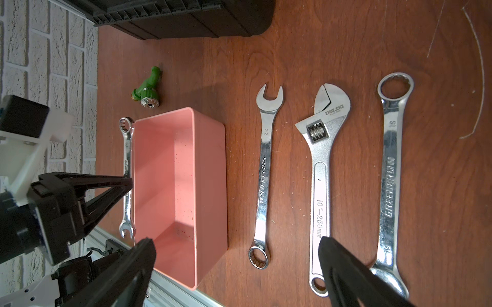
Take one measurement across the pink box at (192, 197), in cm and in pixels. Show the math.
True span ~ 16.4 cm
Edges: (134, 199), (226, 197)
Span in the image = sqrt((226 - 134)**2 + (199 - 197)**2) = 92 px
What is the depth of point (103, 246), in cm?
55.3
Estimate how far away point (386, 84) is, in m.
0.186
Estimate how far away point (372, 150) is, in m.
0.193
